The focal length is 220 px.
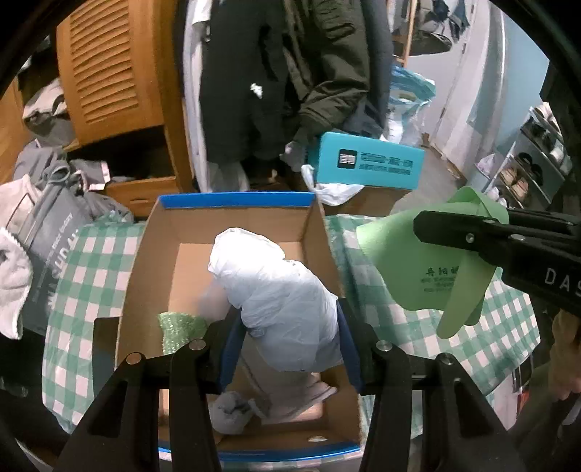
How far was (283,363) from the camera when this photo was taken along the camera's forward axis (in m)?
0.09

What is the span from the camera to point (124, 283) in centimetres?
30.7

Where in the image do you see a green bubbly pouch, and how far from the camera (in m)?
[178,327], 0.256 m

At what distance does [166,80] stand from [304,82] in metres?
0.41

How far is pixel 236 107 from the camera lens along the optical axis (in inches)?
17.86

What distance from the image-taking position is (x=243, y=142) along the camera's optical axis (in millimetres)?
524

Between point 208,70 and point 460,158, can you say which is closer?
point 208,70

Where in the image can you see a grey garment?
(283, 392)

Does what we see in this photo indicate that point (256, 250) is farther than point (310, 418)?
No

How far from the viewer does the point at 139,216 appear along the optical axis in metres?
0.79

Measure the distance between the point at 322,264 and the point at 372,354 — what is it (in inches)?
7.92

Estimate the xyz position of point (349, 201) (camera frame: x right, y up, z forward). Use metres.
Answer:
(0.185, 0.132, 0.649)

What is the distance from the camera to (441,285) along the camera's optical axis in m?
0.13

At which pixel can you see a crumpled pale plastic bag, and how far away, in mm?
(280, 291), 93 mm

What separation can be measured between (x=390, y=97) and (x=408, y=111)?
7.4 centimetres

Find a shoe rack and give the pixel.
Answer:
(534, 160)

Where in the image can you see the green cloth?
[418, 261]

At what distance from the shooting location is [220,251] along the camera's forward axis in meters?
0.10

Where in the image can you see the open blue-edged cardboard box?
(236, 200)

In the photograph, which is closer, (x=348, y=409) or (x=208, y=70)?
(x=348, y=409)

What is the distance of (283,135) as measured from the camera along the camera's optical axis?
1.820 ft

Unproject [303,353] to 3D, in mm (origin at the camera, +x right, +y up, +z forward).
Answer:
(6, -48, 90)

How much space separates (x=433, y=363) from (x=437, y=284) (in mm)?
88
